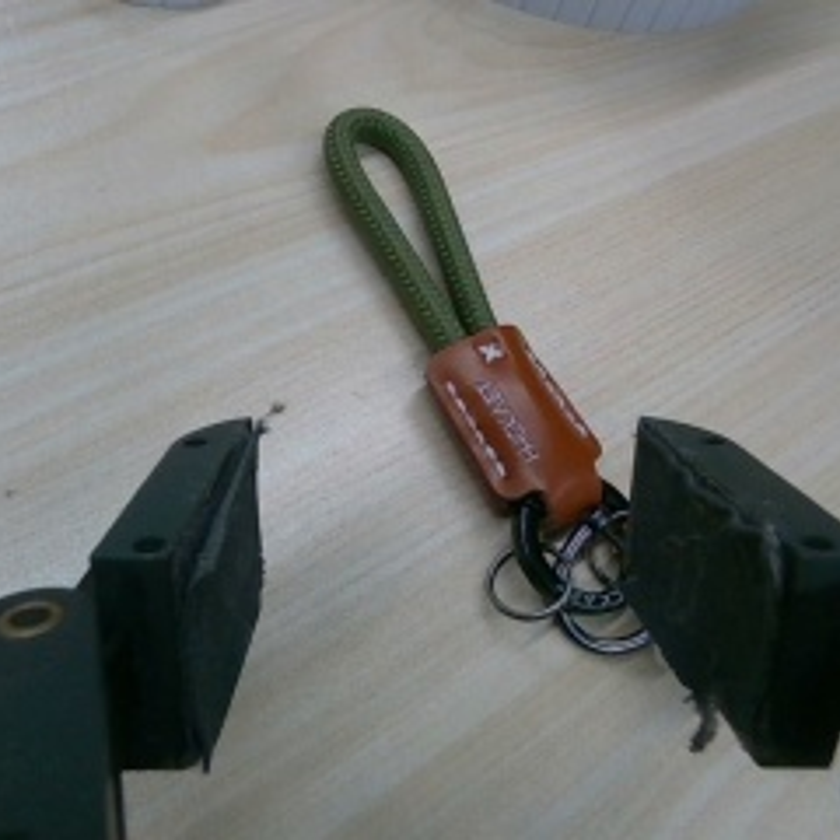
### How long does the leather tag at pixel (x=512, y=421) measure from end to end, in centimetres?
4.2 cm

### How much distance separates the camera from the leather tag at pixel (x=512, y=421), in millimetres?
148 mm

